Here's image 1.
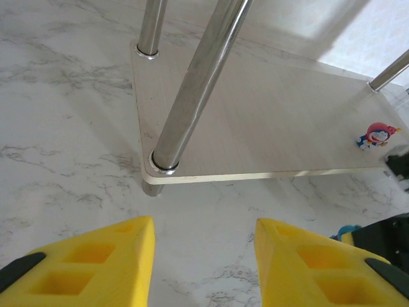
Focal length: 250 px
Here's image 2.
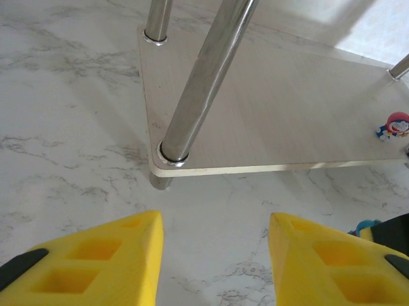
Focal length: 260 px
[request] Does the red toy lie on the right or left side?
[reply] right
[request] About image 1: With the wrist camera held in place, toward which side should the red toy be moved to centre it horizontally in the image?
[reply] left
